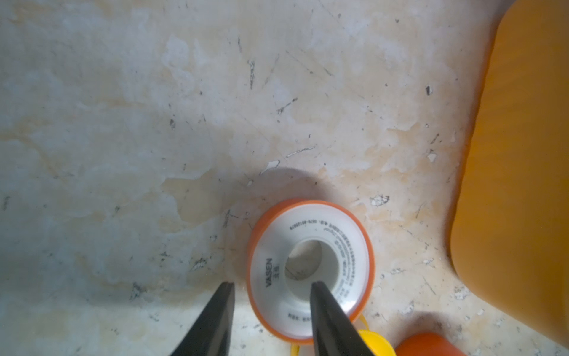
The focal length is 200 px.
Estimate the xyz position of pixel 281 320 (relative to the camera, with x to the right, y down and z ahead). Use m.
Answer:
(0.002, 0.066, 0.098)

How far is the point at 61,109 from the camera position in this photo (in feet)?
0.346

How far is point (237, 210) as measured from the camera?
0.398ft

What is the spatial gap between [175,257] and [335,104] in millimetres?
134

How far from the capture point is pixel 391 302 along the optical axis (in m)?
0.140

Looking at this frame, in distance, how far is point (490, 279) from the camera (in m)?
0.117

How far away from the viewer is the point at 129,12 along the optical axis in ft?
0.366

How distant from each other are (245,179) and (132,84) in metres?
0.080

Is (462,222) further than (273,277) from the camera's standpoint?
Yes

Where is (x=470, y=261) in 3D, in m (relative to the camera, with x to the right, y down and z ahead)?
(0.125, 0.050, 0.128)

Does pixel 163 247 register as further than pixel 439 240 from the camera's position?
No

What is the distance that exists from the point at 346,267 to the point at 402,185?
0.074 m

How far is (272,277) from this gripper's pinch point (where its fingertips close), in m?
0.006

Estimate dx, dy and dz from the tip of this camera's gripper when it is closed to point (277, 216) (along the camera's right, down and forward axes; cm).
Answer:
(0.0, -3.2, 0.6)

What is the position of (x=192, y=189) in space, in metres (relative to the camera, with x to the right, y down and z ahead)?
(-0.049, 0.006, 0.117)

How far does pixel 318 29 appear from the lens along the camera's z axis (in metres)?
0.131

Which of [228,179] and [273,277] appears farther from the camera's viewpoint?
[228,179]

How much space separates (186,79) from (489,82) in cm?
21.1

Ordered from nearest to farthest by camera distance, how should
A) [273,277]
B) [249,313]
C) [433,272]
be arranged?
1. [273,277]
2. [249,313]
3. [433,272]

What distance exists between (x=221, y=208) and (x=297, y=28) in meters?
0.118

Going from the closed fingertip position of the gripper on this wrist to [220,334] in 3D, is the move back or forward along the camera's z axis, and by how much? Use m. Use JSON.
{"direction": "back", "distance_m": 0.032}

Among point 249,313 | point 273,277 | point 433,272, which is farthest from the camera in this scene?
point 433,272

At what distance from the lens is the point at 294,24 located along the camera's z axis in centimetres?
12.8

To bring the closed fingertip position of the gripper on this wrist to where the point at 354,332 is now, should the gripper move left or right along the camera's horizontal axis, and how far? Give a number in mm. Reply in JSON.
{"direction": "right", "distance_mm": 25}

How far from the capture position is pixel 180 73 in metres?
0.116

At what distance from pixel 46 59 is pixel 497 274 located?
27.0cm

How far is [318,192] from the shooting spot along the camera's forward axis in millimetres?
131
